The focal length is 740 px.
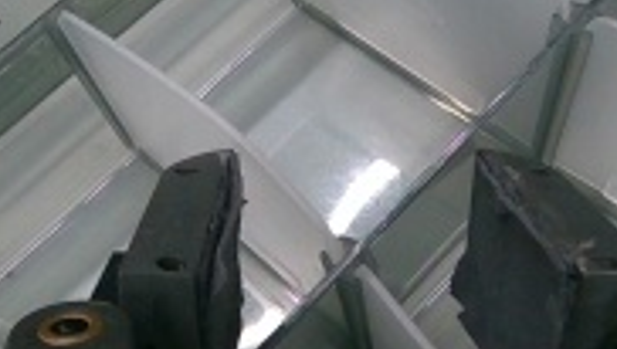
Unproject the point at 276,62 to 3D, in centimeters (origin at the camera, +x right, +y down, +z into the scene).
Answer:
(-0.7, -2.4, 15.9)

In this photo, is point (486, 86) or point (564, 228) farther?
point (486, 86)

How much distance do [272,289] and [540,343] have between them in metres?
0.065

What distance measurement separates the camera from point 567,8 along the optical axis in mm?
104

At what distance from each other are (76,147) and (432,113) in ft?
0.242

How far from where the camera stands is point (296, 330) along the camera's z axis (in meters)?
0.085

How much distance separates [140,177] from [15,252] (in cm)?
2.9

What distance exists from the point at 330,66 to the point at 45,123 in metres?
0.062

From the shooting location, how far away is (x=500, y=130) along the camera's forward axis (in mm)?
102

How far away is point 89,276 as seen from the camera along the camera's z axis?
14.0cm

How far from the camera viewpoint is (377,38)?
152 mm

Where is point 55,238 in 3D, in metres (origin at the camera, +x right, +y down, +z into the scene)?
(-0.050, 0.013, 0.145)

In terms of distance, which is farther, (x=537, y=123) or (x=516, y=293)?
(x=537, y=123)

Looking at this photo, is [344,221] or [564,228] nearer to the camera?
[564,228]

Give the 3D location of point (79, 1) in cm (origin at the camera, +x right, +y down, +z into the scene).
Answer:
(-3.4, -2.6, 11.2)

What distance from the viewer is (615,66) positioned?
10.4 centimetres

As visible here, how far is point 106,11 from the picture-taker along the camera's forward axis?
11.9 cm

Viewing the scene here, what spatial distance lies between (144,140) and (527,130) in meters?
0.070

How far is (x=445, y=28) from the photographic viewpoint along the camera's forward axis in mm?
130

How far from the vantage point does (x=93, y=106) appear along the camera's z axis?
159 mm
